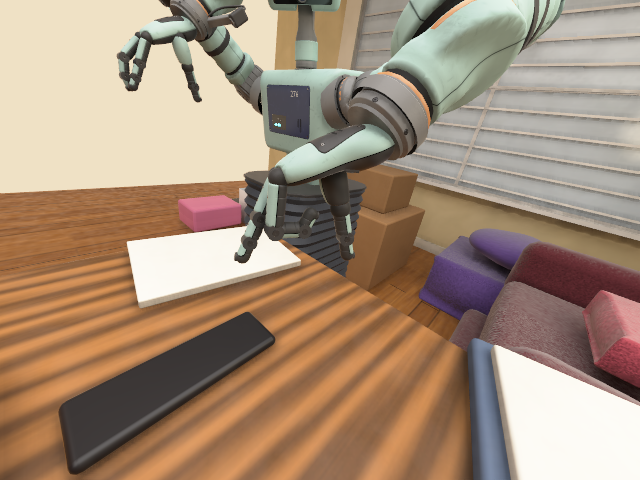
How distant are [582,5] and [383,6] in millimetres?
1571

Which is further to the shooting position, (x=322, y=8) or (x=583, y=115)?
(x=583, y=115)

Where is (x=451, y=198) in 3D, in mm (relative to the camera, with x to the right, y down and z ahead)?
(1313, -414, 2411)

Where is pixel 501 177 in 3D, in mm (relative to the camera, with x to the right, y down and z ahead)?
(1566, -539, 2085)

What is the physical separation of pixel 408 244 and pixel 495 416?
1.93 metres

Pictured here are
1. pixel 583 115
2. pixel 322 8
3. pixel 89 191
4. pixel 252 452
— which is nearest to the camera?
pixel 252 452

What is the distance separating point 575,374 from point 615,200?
6.779 feet

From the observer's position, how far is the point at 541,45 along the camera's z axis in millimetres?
1763

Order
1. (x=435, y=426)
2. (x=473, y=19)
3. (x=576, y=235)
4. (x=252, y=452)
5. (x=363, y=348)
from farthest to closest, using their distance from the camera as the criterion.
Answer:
1. (x=576, y=235)
2. (x=363, y=348)
3. (x=435, y=426)
4. (x=252, y=452)
5. (x=473, y=19)

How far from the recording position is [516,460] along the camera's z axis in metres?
0.21

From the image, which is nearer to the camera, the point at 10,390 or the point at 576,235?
the point at 10,390

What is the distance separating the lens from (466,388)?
313 millimetres

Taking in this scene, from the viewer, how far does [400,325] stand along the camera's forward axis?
0.40 metres

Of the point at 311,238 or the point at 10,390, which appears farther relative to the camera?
the point at 311,238

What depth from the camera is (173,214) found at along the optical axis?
98.29 inches

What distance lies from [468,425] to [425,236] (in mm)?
2608

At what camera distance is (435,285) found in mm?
1744

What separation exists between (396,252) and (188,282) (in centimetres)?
175.3

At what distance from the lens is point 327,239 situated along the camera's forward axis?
867 millimetres

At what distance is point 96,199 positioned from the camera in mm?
2535

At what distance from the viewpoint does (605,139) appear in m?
1.66

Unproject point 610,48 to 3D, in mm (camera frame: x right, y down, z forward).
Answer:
(1884, -1242, 1567)

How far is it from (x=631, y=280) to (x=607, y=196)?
3.557 feet
